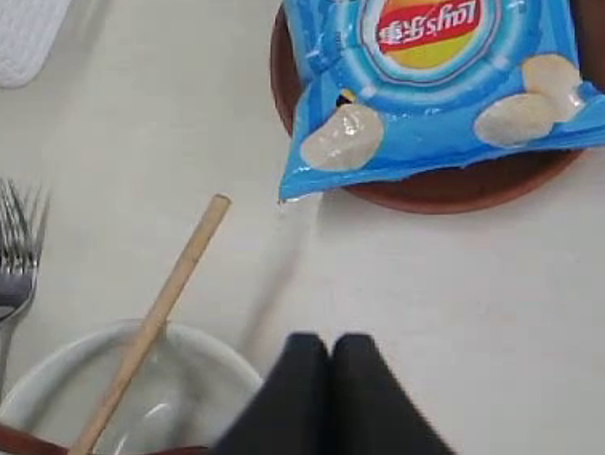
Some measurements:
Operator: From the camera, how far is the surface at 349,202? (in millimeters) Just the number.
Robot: 342
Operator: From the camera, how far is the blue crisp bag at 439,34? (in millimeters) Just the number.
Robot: 304
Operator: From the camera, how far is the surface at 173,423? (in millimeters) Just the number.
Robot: 333
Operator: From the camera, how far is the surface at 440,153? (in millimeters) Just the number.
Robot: 297
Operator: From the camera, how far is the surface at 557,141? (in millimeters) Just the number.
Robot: 287
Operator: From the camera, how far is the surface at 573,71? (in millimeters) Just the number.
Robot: 286
